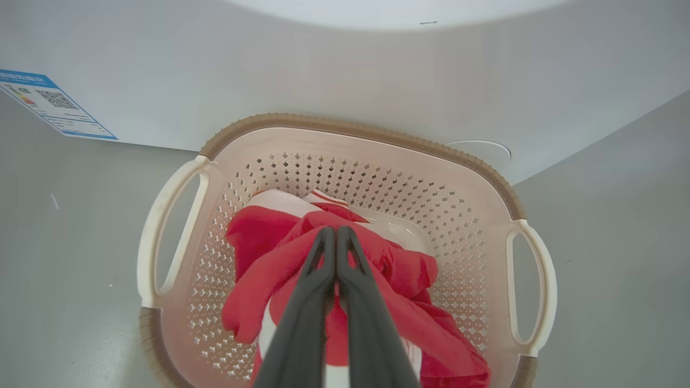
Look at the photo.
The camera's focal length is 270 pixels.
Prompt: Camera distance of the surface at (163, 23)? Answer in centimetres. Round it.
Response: 17 cm from the camera.

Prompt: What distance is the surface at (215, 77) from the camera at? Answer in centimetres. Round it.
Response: About 22 cm.

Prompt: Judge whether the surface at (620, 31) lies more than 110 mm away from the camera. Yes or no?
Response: Yes.

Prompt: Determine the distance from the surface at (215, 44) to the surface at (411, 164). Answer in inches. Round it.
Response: Around 8 in.

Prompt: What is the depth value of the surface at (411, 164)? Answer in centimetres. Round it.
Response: The surface at (411, 164) sits about 27 cm away.

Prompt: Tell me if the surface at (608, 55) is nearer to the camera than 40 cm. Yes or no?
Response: Yes.

